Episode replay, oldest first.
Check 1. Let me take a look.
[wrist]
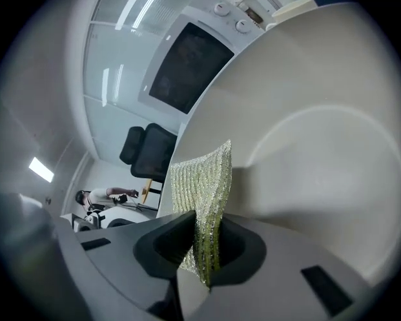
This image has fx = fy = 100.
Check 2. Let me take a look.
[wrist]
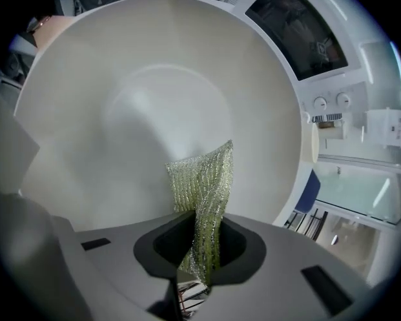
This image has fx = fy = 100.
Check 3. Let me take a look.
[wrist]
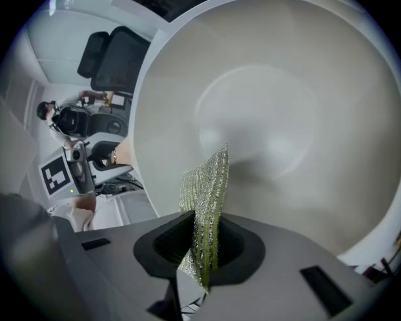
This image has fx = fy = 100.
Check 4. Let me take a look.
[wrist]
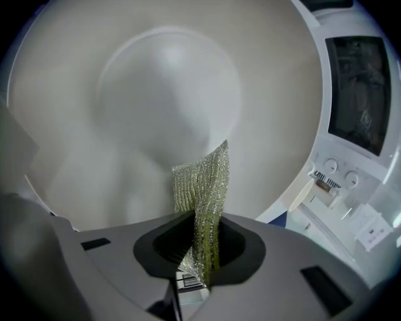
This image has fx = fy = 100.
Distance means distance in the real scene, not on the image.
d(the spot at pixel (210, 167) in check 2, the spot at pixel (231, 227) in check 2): 6.0 centimeters
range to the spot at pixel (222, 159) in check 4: 10.0 centimeters
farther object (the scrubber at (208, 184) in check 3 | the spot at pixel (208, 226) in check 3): the scrubber at (208, 184) in check 3
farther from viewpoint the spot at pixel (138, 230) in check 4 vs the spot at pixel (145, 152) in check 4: the spot at pixel (145, 152) in check 4
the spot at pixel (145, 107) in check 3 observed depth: 14.7 centimeters
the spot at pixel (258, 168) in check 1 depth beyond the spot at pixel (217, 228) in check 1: 5.0 centimeters
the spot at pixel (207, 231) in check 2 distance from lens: 7.9 centimeters
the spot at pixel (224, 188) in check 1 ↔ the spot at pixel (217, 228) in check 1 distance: 3.7 centimeters
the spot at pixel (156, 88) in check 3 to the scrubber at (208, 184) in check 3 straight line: 17.9 centimeters
